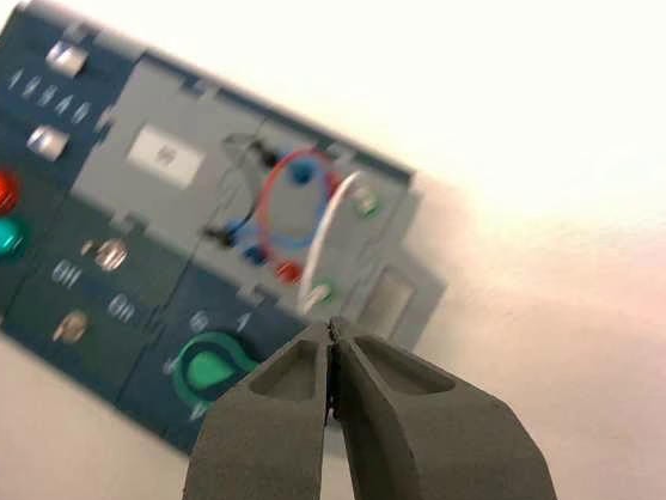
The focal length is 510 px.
In the real scene, the spot at pixel x=19, y=282 and the spot at pixel x=641, y=330 are separated by 43.4 centimeters, point to point.
The distance between the camera and the spot at pixel x=283, y=300 comes out to 31.4 centimeters.
Of the spot at pixel x=371, y=111 and the spot at pixel x=19, y=282, the one nearer the lens is the spot at pixel x=19, y=282.
Along the camera's viewing axis, the spot at pixel x=641, y=330 is 37.0 centimeters out.
